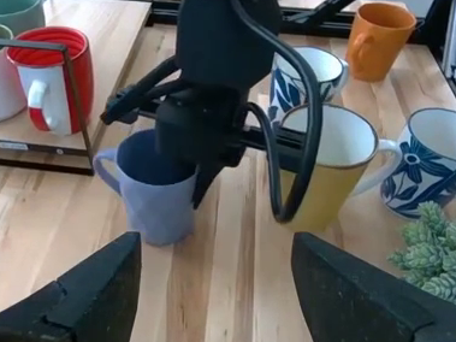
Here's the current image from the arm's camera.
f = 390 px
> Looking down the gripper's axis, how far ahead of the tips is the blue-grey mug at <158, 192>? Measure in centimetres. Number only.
23
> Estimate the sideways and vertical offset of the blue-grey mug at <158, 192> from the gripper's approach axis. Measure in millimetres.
left 37, down 73
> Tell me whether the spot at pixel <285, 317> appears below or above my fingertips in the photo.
below
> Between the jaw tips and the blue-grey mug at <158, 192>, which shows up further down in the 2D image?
the jaw tips
